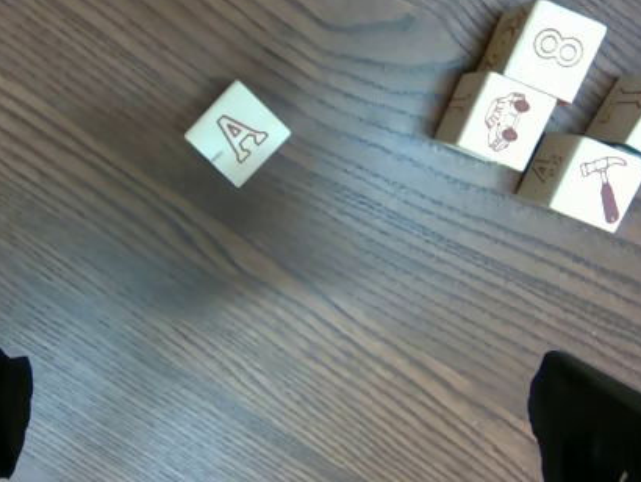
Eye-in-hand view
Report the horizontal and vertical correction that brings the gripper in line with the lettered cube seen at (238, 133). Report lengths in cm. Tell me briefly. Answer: The offset is 0.8 centimeters left and 1.1 centimeters up.
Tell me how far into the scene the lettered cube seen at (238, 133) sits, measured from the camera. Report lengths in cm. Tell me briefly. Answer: The lettered cube seen at (238, 133) sits about 19.3 centimeters away.
